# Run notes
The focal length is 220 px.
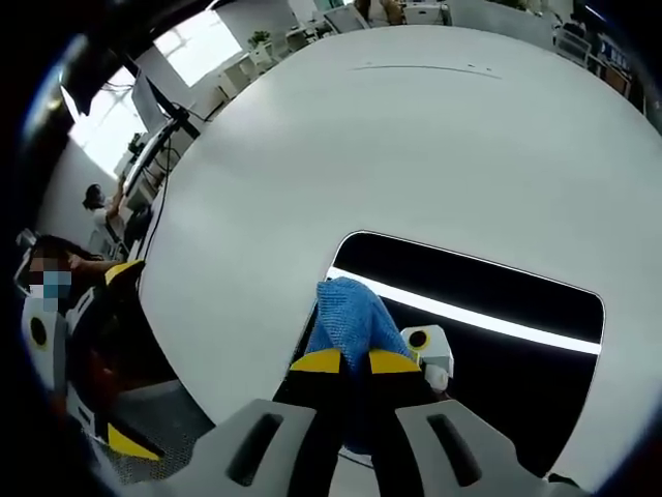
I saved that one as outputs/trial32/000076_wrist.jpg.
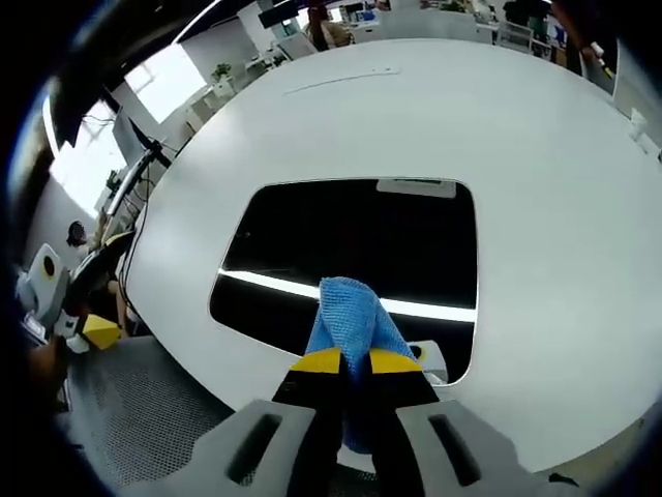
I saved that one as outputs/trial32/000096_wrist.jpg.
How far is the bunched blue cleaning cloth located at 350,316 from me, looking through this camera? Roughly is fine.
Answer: 10 centimetres
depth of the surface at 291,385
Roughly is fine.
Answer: 7 centimetres
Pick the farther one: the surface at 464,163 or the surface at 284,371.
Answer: The surface at 464,163
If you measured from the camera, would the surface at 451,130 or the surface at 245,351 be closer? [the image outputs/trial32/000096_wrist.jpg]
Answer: The surface at 245,351
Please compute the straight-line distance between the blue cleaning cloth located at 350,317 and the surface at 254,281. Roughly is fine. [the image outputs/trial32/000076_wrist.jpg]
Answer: 12 centimetres
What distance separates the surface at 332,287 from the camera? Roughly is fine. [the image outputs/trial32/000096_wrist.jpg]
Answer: 12 centimetres
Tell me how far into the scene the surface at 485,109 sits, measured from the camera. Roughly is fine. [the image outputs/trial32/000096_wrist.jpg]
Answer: 22 centimetres
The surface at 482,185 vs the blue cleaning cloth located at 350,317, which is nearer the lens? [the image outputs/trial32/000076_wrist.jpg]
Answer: The blue cleaning cloth located at 350,317
